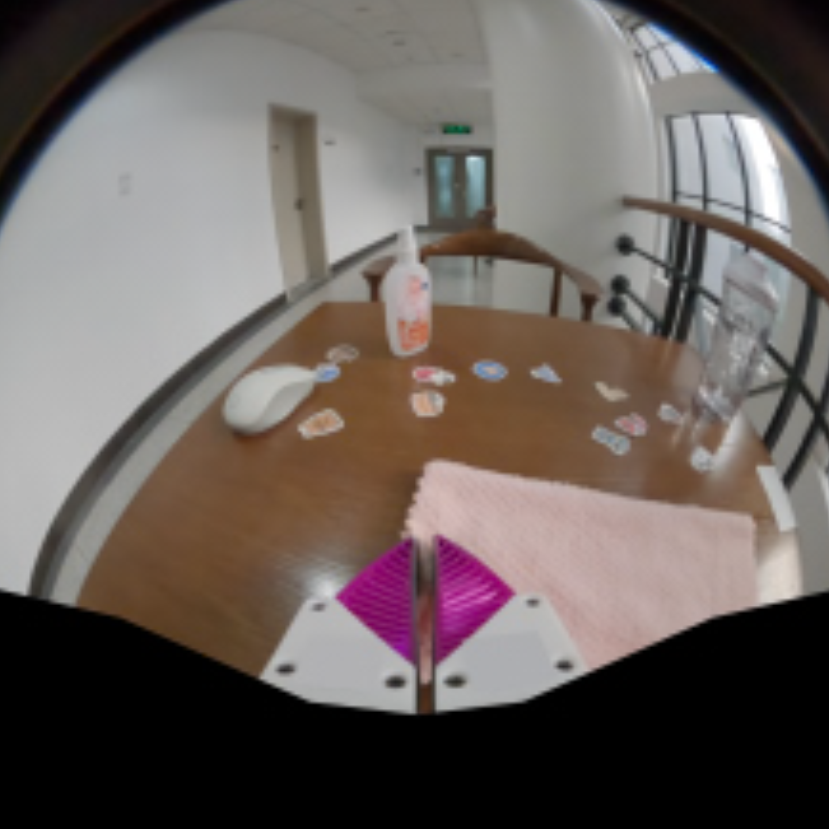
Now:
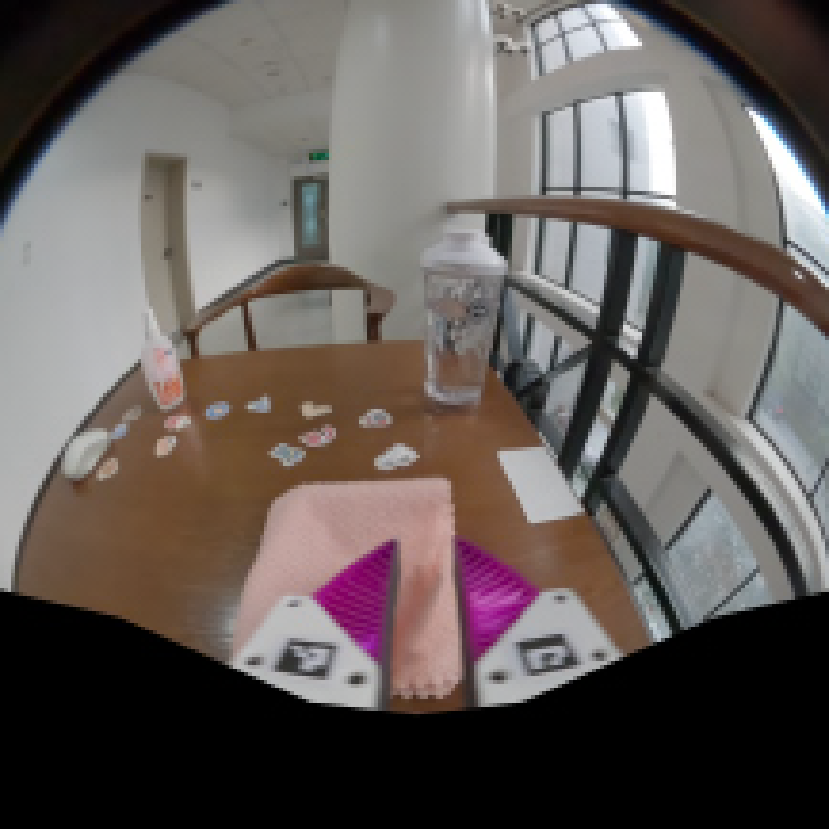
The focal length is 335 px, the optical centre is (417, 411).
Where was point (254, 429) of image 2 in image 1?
[553, 403]
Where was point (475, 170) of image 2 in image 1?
[644, 169]
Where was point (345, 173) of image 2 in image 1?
[517, 147]
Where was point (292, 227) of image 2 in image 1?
[426, 195]
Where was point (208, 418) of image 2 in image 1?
[479, 378]
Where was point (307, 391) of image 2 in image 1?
[589, 369]
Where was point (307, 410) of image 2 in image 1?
[603, 392]
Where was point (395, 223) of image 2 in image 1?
[572, 206]
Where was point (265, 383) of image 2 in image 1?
[532, 350]
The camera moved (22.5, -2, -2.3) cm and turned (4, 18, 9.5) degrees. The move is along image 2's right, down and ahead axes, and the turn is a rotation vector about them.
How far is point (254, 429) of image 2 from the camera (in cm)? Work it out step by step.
Match in image 1: (553, 403)
Lens distortion: too large to triangulate
Depth by eye ≈ 36.5 cm
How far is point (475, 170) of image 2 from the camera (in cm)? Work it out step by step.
Match in image 1: (644, 169)
Lens distortion: too large to triangulate
Depth by eye ≈ 121.4 cm
